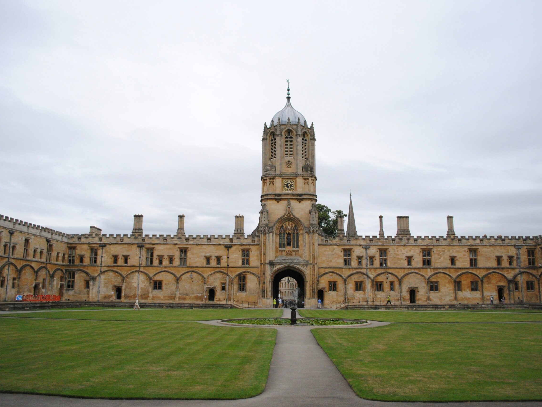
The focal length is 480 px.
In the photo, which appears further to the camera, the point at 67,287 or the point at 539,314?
the point at 67,287

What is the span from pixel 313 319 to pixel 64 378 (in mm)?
21636

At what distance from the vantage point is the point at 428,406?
31.6 ft

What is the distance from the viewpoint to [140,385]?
10.7m

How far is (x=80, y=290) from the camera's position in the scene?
191 ft

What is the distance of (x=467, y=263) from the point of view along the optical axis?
57.7 meters

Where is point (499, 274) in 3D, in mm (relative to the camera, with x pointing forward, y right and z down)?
(57287, 27513, 8563)

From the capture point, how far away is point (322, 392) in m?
10.7

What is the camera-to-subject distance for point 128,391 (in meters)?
10.2

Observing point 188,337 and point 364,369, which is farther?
point 188,337

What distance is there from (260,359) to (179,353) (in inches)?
104

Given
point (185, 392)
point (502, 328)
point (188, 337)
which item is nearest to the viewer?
point (185, 392)

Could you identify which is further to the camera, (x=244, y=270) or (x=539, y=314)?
(x=244, y=270)

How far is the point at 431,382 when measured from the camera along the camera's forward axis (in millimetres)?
11244

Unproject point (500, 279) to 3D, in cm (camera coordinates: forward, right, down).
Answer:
(5732, 2767, 920)

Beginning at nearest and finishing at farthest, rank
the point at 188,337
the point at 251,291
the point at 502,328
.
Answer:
the point at 188,337, the point at 502,328, the point at 251,291

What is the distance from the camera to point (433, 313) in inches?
1500

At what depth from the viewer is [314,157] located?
2421 inches

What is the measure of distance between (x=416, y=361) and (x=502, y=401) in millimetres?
4101

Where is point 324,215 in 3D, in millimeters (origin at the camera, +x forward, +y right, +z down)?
(72189, 8128, 1777)

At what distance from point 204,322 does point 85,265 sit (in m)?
36.8

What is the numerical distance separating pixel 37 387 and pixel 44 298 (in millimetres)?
40656

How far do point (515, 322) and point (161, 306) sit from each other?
105 feet
